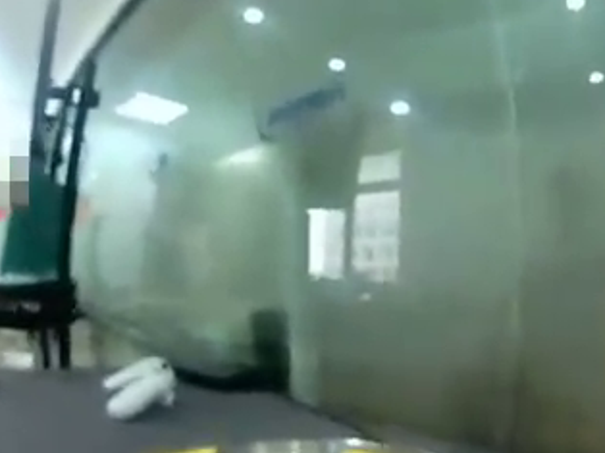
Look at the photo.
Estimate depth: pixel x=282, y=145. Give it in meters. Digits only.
0.810

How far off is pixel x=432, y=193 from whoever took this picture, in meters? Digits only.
0.572

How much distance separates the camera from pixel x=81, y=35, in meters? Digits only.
2.086

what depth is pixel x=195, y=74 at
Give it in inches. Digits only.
43.9

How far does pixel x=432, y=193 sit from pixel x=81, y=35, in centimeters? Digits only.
247.7

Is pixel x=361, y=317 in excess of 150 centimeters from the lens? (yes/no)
no

